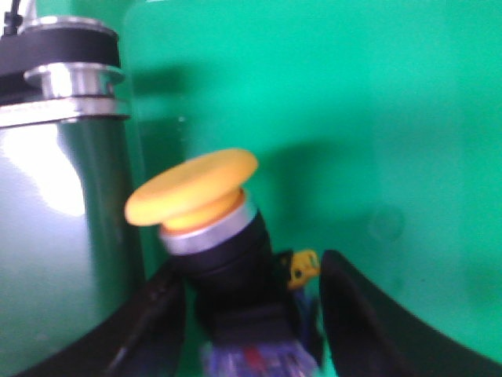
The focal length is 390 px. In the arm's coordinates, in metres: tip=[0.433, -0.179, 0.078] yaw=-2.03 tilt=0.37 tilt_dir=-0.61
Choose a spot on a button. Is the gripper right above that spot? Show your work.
Button: pixel (204, 213)
Going straight down, the gripper lands at: (258, 285)
Error right in the image ≈ -0.014 m
Error up in the image ≈ 0.024 m
Image right, in the arm's axes = (cos(yaw), sin(yaw)) = (cos(-2.03), sin(-2.03)) = (-0.443, -0.896)
Image up, in the arm's axes = (-sin(yaw), cos(yaw)) = (0.896, -0.443)
Move = error right × image right + error up × image up = -0.014 × (-0.443, -0.896) + 0.024 × (0.896, -0.443) = (0.028, 0.002) m
Target = tip + move = (0.433, -0.179) + (0.028, 0.002) = (0.461, -0.177) m
Distance to move = √(0.028² + 0.002²) = 0.028 m
Lined up (within 0.02 m)? 0.028 ≥ 0.02, so no
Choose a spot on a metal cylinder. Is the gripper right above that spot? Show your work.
Metal cylinder: pixel (56, 213)
Going straight down, the gripper lands at: (258, 285)
Error right in the image ≈ -0.057 m
Error up in the image ≈ 0.023 m
Image right, in the arm's axes = (cos(yaw), sin(yaw)) = (cos(-2.03), sin(-2.03)) = (-0.443, -0.896)
Image up, in the arm's axes = (-sin(yaw), cos(yaw)) = (0.896, -0.443)
Move = error right × image right + error up × image up = -0.057 × (-0.443, -0.896) + 0.023 × (0.896, -0.443) = (0.046, 0.041) m
Target = tip + move = (0.433, -0.179) + (0.046, 0.041) = (0.479, -0.138) m
Distance to move = √(0.046² + 0.041²) = 0.062 m
Lined up (within 0.02 m)? 0.062 ≥ 0.02, so no
